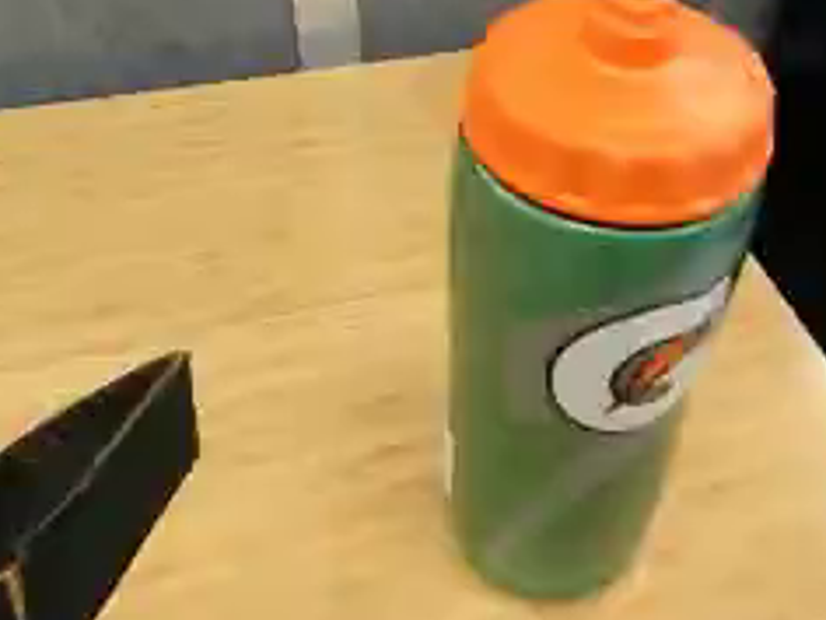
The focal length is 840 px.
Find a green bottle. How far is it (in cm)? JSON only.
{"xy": [614, 145], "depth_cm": 16.6}
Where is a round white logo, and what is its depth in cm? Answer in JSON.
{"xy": [631, 366], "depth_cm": 20.3}
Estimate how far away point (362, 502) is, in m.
0.334
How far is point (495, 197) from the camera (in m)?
0.182
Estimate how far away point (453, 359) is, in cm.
23.9
